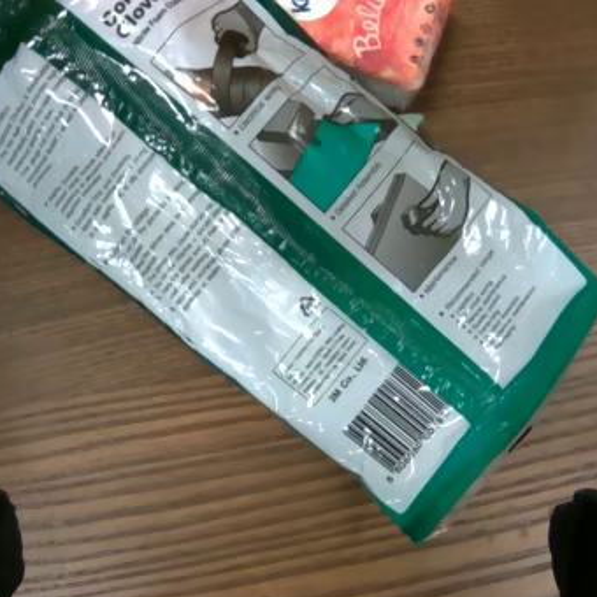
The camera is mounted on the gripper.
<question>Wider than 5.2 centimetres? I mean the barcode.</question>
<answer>No</answer>
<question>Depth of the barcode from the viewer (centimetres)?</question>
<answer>23.1</answer>
